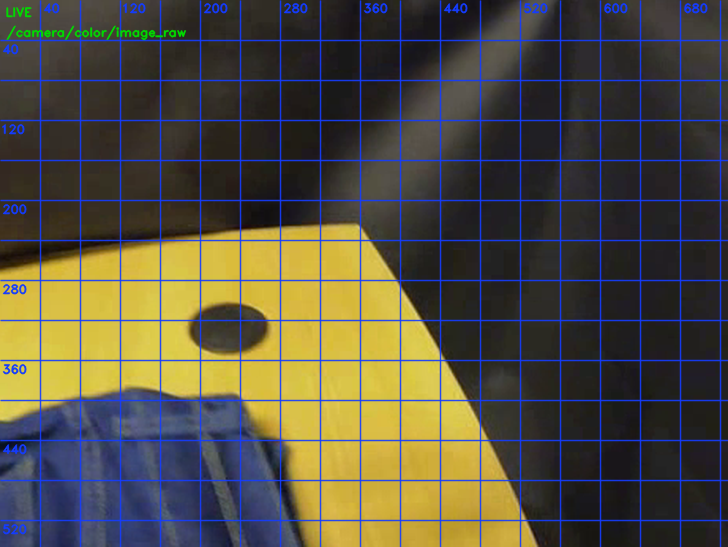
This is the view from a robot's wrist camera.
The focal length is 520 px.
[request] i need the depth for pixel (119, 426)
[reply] 21.1 cm.
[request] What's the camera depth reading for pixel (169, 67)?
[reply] 33.0 cm.
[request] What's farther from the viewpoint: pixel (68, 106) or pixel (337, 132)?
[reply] Pixel (337, 132).
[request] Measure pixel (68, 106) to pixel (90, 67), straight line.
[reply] 3.8 cm.
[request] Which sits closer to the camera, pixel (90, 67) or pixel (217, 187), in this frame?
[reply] Pixel (90, 67).
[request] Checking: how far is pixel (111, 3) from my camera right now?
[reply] 28.5 cm.
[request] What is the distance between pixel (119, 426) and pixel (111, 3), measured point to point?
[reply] 32.4 cm.
